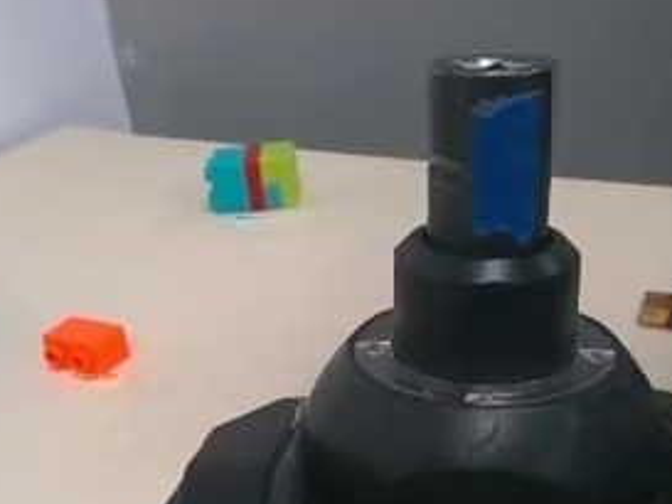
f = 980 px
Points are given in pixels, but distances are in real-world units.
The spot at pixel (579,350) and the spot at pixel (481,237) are 0.015 m apart.
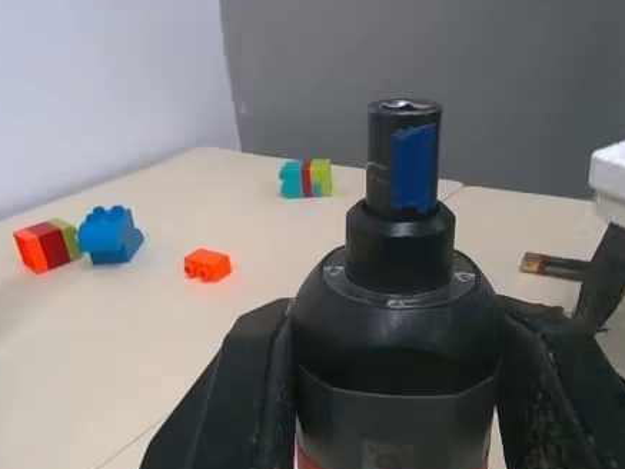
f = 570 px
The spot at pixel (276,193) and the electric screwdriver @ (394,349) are 0.562 m apart.
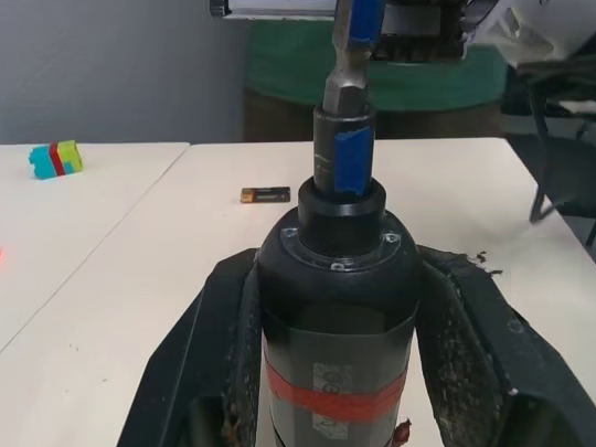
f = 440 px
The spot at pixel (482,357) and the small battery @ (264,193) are 0.387 m apart.
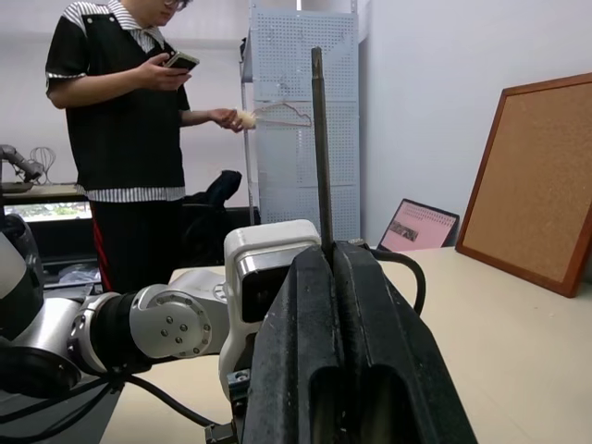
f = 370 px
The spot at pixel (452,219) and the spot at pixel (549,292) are 0.449 m apart.
